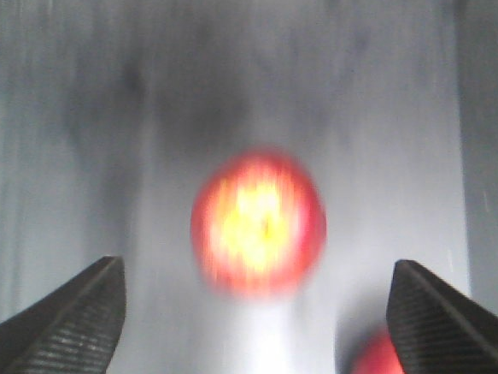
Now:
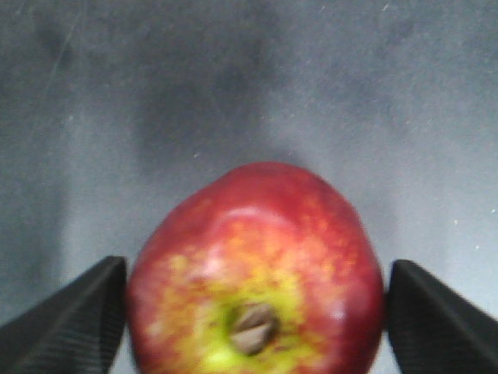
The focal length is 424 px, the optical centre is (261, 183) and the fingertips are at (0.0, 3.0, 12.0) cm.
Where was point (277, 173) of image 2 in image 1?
[265, 154]
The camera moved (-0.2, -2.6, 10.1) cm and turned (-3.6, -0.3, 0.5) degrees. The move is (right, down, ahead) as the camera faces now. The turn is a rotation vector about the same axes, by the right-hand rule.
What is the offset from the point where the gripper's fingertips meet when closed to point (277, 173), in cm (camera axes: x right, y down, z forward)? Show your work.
In image 1: (265, 154)
Lens distortion: small
Corrected for the turn = (265, 154) rotated by (3.6, 0.3, -0.5) degrees = (267, 127)
Parallax in y = 127 - 173 = -46 px
Pixels from centre = 127 - 183 = -56 px
Depth = (focal length × move down - pixels from centre × move ahead) / parallax = (424 × (-2.6) - (-56) × 10.1) / (-46) = (-1102.4 - (-565.6)) / (-46) = -536.8 / (-46) = 11.7 cm
Right of the camera = (x - centre x) × depth / focal length = (277 - 261) × 11.7 / 424 = 0.4 cm
Down from the camera = (y - centre y) × depth / focal length = (173 - 183) × 11.7 / 424 = -0.3 cm
From the fingertips = (right, down, depth) - fingertips = (0.4, -0.3, 11.7) - (0.0, 3.0, 12.0) = (0.4, -3.3, -0.3) cm
Between the fingers? no
